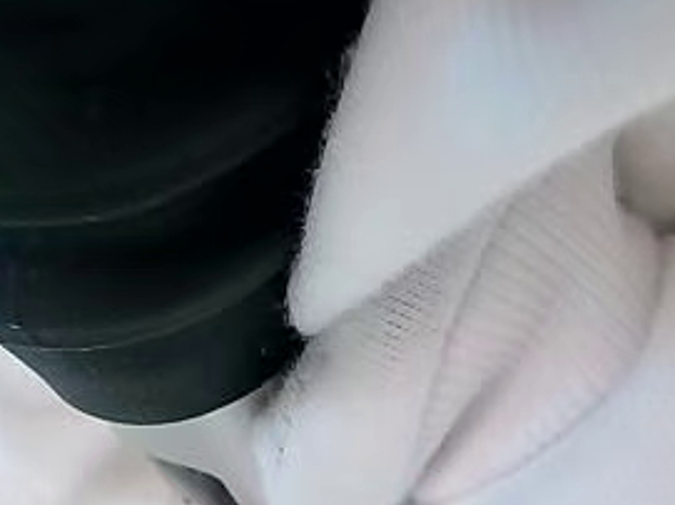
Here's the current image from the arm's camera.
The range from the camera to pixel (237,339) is 7.0 centimeters.
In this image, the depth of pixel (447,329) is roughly 6.6 centimeters.
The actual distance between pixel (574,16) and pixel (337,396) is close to 3.7 centimeters.
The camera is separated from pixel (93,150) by 6.6 centimeters.
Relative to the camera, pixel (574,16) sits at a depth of 6.5 centimeters.
